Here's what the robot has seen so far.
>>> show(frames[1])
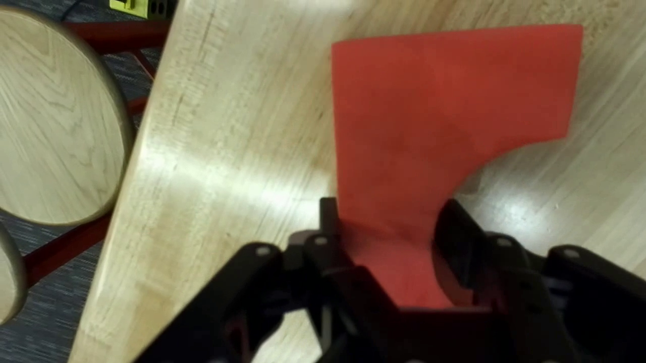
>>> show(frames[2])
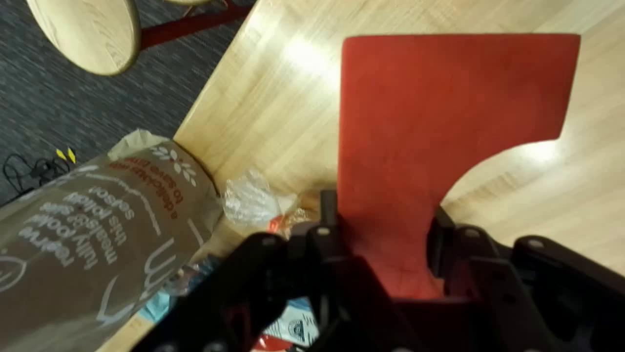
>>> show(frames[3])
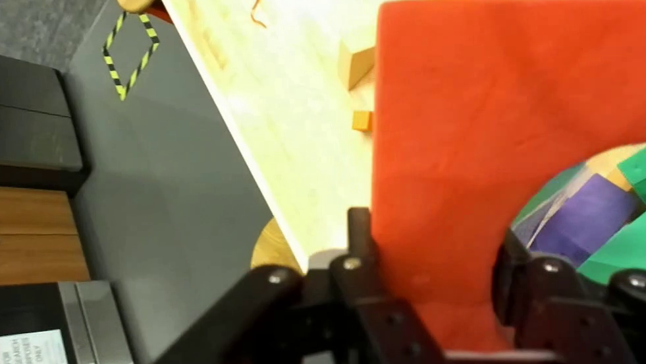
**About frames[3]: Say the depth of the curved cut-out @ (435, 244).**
13.3 cm.

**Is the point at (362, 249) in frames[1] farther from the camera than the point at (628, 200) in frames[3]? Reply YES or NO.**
NO.

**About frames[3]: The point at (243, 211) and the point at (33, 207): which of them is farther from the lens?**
The point at (33, 207).

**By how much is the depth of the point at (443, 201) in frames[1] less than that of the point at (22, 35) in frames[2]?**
179.9 cm.

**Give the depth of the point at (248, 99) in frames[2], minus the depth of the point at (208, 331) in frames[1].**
35.4 cm.

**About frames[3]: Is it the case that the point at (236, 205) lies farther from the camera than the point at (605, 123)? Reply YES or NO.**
YES.

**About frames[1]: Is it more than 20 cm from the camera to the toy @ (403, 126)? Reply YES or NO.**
NO.

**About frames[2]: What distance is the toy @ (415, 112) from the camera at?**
11.7 cm.

